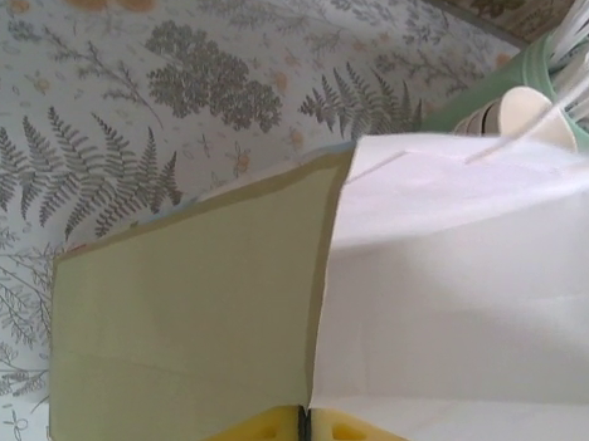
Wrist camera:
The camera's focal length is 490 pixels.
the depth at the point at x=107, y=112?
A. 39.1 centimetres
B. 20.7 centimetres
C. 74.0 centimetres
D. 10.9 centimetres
A. 39.1 centimetres
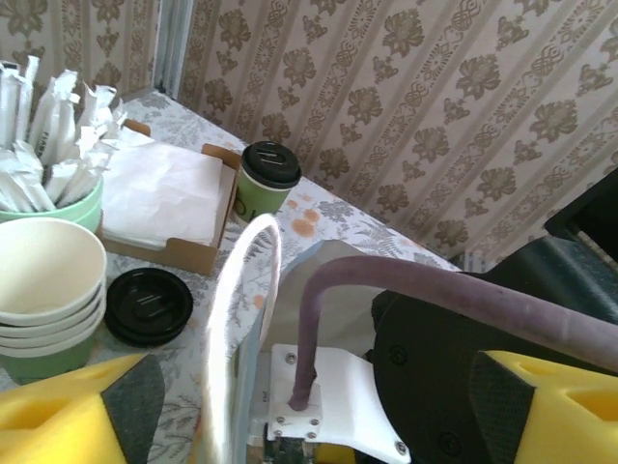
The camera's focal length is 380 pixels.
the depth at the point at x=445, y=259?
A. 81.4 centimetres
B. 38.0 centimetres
A. 81.4 centimetres
